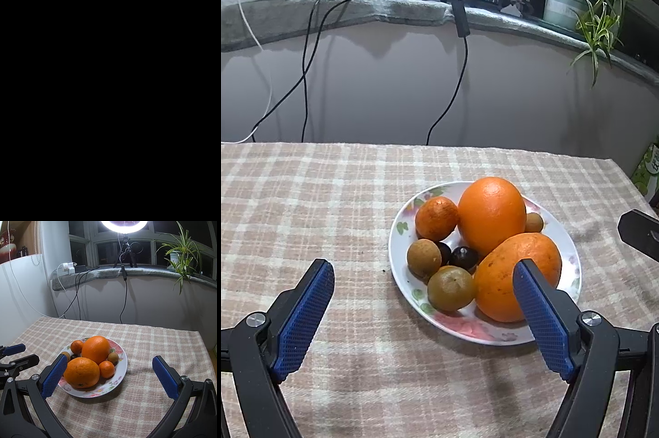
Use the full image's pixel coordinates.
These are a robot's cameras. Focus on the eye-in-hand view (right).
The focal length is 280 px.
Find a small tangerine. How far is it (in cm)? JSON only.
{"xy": [436, 218], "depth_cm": 22.7}
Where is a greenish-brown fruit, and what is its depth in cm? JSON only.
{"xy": [451, 288], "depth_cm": 17.9}
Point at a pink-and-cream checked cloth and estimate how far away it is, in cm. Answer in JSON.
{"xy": [248, 222], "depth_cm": 24.8}
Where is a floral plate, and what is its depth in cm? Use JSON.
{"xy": [573, 250], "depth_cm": 24.0}
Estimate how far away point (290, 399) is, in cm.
13.6
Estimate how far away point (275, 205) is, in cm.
27.2
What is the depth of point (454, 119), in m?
0.547
